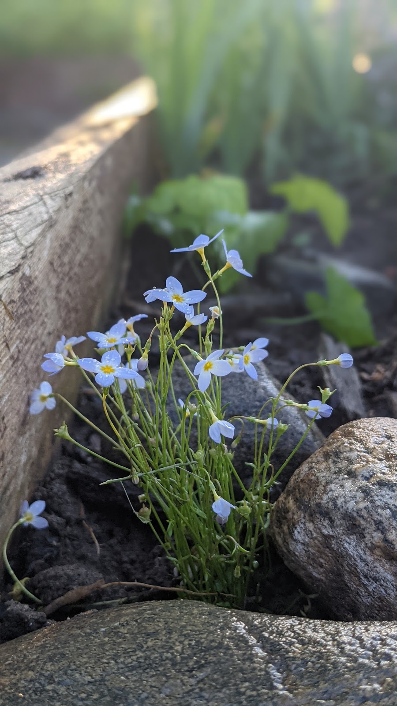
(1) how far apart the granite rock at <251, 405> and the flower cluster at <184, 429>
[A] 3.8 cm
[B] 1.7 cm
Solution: [A]
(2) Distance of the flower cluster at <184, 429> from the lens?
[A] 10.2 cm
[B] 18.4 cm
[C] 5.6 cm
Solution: [B]
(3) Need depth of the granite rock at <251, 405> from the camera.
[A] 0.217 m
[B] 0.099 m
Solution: [A]
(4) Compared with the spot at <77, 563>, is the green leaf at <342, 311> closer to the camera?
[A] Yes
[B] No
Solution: [B]
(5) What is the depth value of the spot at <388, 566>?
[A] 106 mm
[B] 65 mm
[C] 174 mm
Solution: [C]
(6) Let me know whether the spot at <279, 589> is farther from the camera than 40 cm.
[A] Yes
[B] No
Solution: [B]
